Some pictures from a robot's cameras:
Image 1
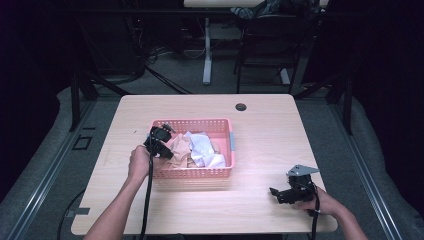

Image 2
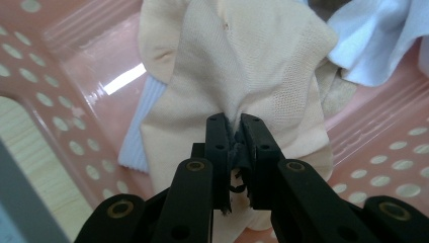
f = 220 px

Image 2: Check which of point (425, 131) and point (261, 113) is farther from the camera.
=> Measured from the camera, the farther of point (425, 131) and point (261, 113) is point (425, 131).
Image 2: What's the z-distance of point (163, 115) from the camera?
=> The depth of point (163, 115) is 4.3 inches.
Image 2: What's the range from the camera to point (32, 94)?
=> From the lens, point (32, 94) is about 4.2 inches away.
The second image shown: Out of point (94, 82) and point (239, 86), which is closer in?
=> When point (94, 82) and point (239, 86) are compared by distance to the camera, the closer is point (239, 86).
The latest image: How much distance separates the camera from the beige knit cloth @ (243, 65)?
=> The photo places the beige knit cloth @ (243, 65) at a depth of 3.7 inches.
